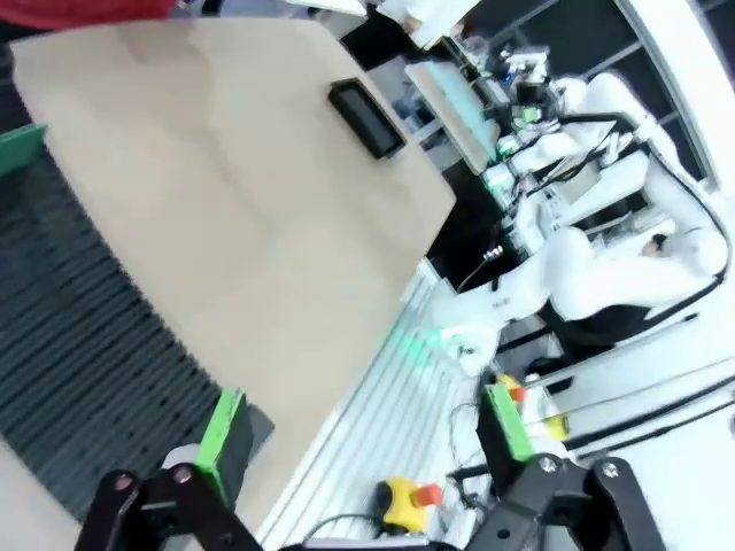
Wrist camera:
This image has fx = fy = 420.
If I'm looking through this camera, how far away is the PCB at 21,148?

Roughly 24.1 centimetres.

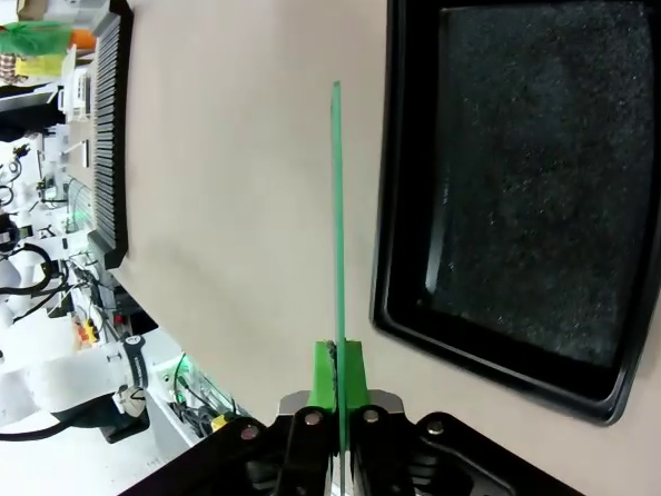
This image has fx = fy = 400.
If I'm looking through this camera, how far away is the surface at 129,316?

Roughly 204.1 centimetres.

